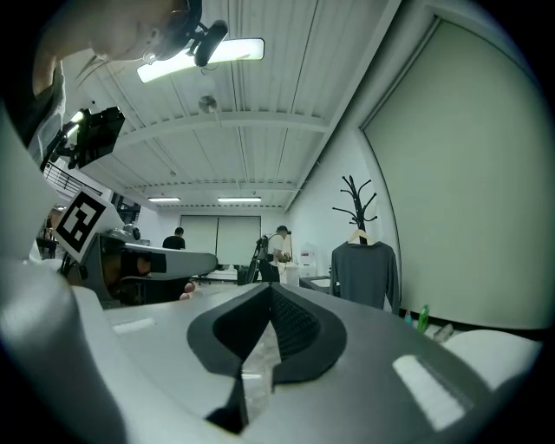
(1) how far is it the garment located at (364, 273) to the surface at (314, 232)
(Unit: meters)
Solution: 2.03 metres
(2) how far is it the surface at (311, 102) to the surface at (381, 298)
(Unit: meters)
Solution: 2.24 metres
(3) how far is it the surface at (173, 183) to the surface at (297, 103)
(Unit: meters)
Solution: 3.82 metres
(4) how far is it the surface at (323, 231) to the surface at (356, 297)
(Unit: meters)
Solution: 1.66 metres
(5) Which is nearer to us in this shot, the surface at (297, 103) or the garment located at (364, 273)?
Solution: The garment located at (364, 273)
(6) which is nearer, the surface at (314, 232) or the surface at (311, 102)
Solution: The surface at (311, 102)
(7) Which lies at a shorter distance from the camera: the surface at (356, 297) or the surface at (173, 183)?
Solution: The surface at (356, 297)
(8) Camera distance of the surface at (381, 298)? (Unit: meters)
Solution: 0.66 metres
